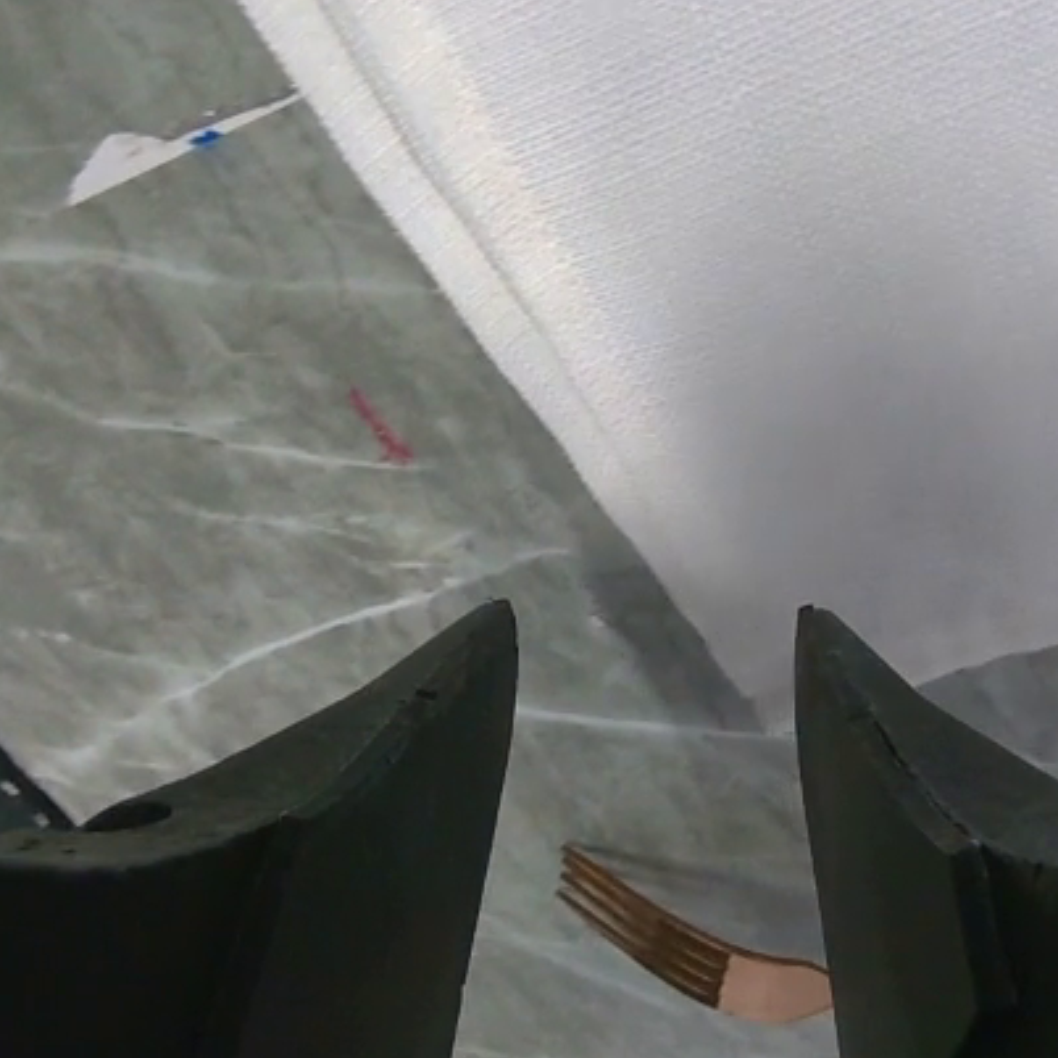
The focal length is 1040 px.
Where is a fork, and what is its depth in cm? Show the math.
Pixel: (727, 977)
Endpoints: (560, 887), (818, 1012)
Apparent size = sqrt((818 - 560)**2 + (1012 - 887)**2) = 287 px
Actual size ~ 5.8 cm
Depth = focal length * actual size / apparent size = 1040 * 5.8 / 287 = 21.0 cm
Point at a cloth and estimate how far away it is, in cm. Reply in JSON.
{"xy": [990, 267], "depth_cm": 13.2}
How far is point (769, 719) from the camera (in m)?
0.182
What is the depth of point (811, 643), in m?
0.128
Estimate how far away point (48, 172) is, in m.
0.147
